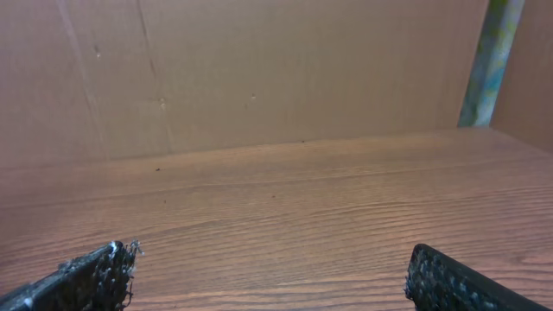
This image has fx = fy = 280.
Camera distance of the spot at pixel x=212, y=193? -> The camera is 47.1cm from the spot at pixel x=212, y=193.
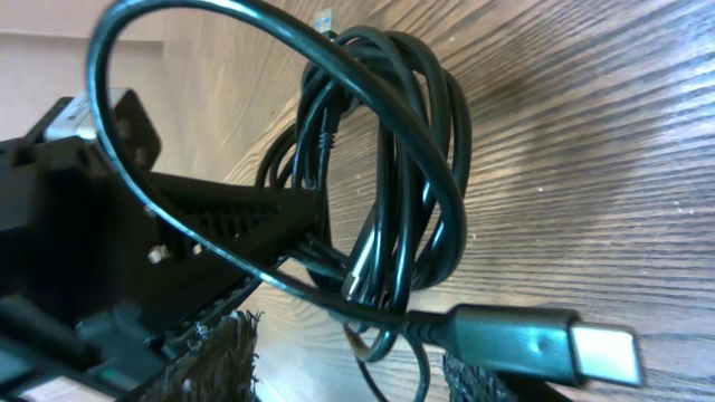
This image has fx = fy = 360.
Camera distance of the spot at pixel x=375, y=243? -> The camera is 11.5cm from the spot at pixel x=375, y=243.
